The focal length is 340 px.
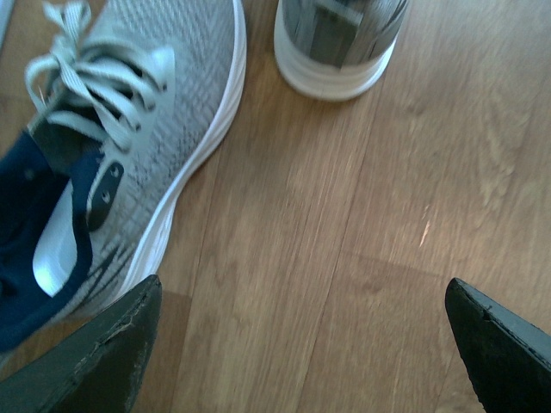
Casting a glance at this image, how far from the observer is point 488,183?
253 millimetres

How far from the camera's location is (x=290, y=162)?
26.0 cm

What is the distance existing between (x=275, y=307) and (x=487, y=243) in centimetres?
17.0

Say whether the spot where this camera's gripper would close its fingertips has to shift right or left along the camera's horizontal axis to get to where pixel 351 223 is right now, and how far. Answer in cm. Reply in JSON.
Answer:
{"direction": "right", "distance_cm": 5.0}

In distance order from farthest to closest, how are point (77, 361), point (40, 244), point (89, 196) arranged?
point (40, 244) > point (89, 196) > point (77, 361)

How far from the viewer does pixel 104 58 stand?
0.608 ft

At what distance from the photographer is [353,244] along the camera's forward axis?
264 millimetres

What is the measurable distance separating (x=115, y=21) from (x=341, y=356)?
0.281 metres

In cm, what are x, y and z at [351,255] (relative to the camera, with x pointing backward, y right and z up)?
(-26.5, 5.9, -3.5)

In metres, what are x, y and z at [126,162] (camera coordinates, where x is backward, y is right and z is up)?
(-0.180, -0.079, 0.025)

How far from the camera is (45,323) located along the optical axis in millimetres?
180

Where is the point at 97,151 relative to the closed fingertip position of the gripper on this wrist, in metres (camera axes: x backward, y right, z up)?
(-0.069, -0.097, 0.052)

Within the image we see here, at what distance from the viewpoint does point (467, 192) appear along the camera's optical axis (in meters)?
0.255

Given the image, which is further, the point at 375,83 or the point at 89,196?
the point at 375,83

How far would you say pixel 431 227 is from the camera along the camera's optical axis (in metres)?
0.259

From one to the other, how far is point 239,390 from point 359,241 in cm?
16.0

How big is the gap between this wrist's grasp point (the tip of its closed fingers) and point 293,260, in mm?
169

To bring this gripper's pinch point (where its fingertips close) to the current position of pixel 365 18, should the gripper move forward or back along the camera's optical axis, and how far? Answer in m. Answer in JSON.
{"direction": "forward", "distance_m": 0.051}

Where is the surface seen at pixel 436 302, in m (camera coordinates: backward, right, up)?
(-0.265, 0.125, -0.072)

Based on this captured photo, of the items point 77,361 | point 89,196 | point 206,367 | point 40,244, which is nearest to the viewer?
point 77,361

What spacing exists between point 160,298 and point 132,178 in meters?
0.107

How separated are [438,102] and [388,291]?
14.6cm

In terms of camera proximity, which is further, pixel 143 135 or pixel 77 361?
pixel 143 135

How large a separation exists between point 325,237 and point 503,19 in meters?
0.201

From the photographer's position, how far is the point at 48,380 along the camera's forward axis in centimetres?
6.0

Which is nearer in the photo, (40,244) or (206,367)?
(40,244)

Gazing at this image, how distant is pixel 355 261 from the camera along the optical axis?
0.266 meters
